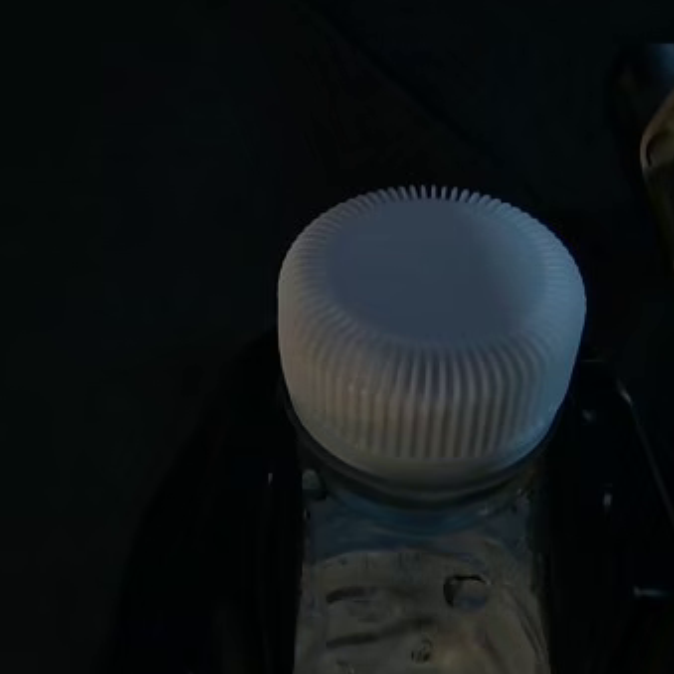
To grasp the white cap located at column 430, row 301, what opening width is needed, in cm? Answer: Best guess: 2.7 centimeters.
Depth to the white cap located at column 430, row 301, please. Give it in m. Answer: The depth is 0.072 meters.
